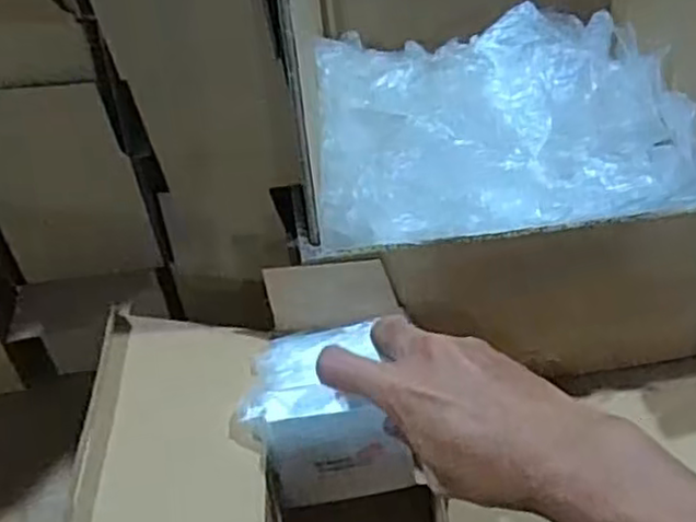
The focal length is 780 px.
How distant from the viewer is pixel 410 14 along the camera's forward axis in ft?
2.246

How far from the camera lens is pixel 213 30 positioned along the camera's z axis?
445 mm

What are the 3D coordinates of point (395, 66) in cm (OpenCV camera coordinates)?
(3.9, -15.1, 59.7)

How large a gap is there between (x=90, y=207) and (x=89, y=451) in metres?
0.183

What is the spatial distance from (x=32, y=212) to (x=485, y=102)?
301 mm

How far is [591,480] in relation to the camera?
0.319m

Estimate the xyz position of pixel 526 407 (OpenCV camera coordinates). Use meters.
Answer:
(0.083, 0.067, 0.349)

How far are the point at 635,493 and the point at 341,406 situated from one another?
6.81 inches

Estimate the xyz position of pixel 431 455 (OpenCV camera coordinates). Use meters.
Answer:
(0.041, 0.092, 0.367)

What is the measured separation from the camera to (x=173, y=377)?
45.9cm

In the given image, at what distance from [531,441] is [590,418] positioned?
0.033m

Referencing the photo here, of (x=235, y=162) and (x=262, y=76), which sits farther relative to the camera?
(x=235, y=162)

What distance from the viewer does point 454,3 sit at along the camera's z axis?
26.87 inches

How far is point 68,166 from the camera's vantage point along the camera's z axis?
51.6cm

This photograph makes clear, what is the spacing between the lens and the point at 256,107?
47.7 cm

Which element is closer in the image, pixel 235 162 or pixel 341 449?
pixel 341 449

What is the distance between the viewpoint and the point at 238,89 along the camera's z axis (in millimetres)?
469

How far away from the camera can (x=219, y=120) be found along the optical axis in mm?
488

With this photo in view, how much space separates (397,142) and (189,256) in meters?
0.178

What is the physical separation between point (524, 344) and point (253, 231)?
8.18 inches
